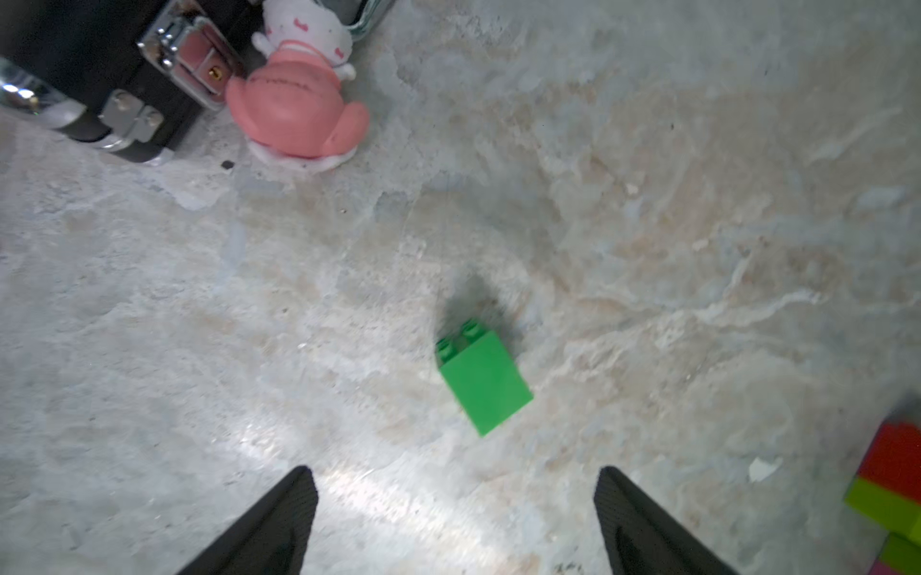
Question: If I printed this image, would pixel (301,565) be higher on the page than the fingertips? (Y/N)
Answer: N.

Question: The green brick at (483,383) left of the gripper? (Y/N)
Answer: N.

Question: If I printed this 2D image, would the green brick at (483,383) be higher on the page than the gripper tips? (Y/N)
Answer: Y.

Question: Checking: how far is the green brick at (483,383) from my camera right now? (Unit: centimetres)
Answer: 15.3 centimetres.

